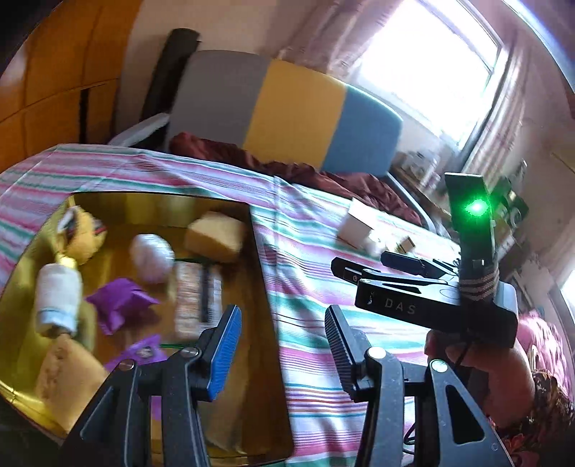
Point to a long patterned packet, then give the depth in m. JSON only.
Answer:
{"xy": [196, 298], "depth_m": 0.184}

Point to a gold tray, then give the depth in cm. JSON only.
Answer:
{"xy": [250, 299], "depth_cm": 22.9}

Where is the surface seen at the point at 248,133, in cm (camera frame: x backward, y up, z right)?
(-85.6, 50.9, -14.7)

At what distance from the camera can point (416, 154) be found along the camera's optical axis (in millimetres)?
1158

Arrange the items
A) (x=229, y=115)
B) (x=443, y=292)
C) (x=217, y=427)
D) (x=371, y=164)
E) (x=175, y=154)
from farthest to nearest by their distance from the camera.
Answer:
(x=371, y=164)
(x=229, y=115)
(x=175, y=154)
(x=217, y=427)
(x=443, y=292)

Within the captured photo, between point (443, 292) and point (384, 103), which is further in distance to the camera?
point (384, 103)

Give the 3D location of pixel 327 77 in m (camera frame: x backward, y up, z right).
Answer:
(-0.779, 0.809, 0.213)

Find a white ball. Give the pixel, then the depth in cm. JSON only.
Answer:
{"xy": [152, 257], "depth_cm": 19.6}

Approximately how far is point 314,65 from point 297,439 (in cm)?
127.0

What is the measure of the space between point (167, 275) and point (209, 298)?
0.06 m

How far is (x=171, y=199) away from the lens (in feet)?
0.82

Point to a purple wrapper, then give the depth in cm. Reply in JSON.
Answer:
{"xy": [118, 300], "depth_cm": 14.5}

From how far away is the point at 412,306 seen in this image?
10.7cm

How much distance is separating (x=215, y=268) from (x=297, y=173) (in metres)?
0.38

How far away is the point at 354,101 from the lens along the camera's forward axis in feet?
2.72

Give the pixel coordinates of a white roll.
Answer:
(57,300)

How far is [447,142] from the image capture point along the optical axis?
3.997 ft

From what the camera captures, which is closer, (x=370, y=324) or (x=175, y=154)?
(x=370, y=324)

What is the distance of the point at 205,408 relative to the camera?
138mm

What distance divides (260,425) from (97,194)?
32.4cm

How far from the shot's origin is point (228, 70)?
0.70 m

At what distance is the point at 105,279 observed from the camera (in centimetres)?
18.7

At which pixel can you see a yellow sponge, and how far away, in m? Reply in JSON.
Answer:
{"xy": [215, 235], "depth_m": 0.230}
